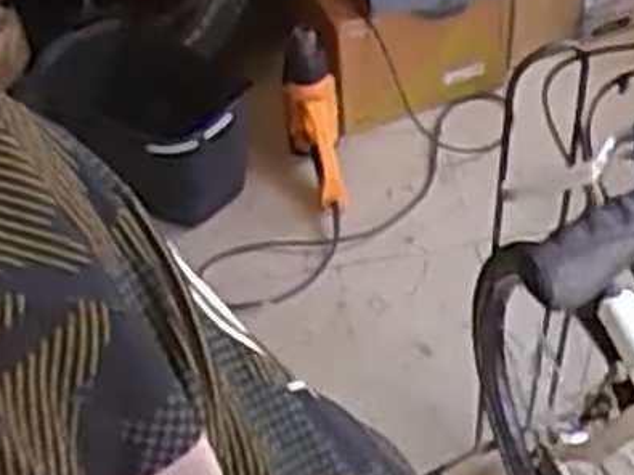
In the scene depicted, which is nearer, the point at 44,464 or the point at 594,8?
the point at 44,464

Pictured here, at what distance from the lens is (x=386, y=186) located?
188.7 centimetres

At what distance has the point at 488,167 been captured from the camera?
1.892 metres

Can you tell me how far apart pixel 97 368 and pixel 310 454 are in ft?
0.267

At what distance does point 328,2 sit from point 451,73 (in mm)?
248

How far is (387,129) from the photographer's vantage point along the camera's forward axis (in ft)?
6.366

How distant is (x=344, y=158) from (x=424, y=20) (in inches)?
9.88

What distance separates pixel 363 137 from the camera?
6.354 ft

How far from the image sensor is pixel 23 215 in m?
0.270

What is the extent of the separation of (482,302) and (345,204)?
51.8 cm

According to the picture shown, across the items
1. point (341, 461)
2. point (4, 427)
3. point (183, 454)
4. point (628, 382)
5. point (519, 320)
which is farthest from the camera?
point (519, 320)

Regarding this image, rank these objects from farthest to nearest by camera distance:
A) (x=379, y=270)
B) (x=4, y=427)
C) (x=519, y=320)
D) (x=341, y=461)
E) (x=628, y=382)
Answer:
(x=379, y=270) → (x=519, y=320) → (x=628, y=382) → (x=341, y=461) → (x=4, y=427)

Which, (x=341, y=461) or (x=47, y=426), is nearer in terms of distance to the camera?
(x=47, y=426)

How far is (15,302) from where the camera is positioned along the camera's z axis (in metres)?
0.261

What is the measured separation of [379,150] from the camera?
6.271 ft

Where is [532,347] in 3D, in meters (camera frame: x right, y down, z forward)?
(0.260, 0.133, 1.450)

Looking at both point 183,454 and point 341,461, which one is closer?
point 183,454

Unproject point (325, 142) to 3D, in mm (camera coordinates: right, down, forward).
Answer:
(13, -146, 1861)

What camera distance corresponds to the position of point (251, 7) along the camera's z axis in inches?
75.14

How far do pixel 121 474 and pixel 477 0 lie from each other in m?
1.598

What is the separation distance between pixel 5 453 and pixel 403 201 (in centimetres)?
165.2

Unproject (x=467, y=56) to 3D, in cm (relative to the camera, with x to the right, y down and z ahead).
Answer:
(24.0, -28.7, 191.5)

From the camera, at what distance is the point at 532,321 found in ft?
4.712
